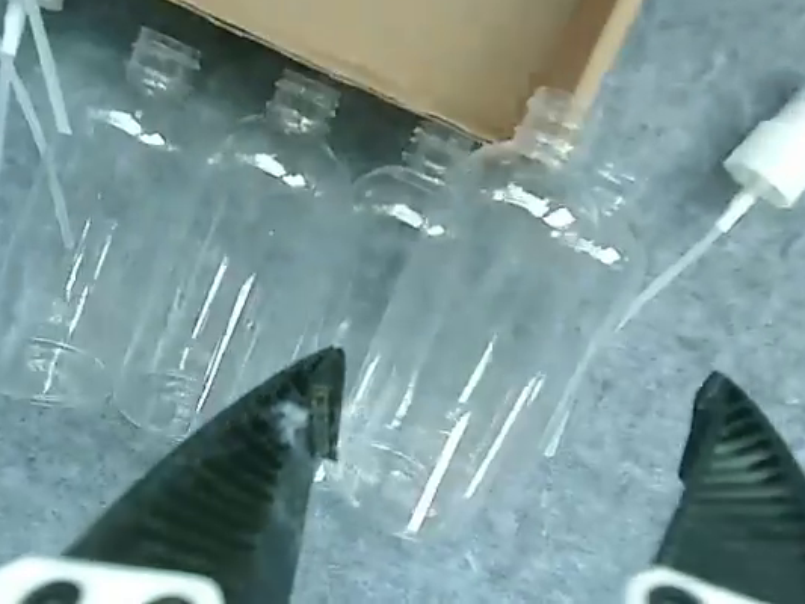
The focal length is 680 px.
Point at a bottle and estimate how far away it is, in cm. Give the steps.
Pixel: (499, 298)
Endpoints: (375, 520), (580, 167)
Size in pixels = sqrt((580 - 375)^2 + (520 - 167)^2) = 408 px
Actual size: about 14.1 cm
Distance = focal length * actual size / size in pixels = 680 * 14.1 / 408 = 23.5 cm
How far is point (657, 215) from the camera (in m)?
0.222
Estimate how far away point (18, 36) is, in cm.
20.5
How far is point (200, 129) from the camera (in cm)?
22.0
